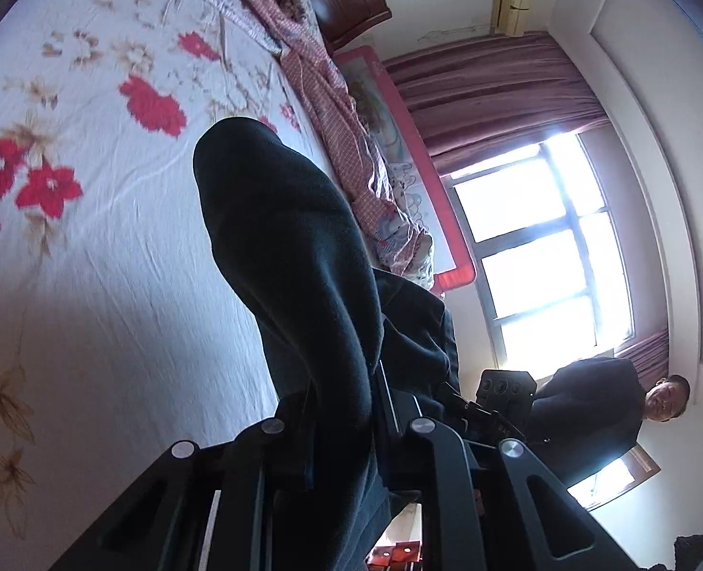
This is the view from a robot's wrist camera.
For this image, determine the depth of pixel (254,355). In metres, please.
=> 0.291m
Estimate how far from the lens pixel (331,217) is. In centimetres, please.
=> 10.5cm
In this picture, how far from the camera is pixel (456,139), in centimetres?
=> 194.3cm
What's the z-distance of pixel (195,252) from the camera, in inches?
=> 10.1in
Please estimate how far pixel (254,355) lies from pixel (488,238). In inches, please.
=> 90.5in
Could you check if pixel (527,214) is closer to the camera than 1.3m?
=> no
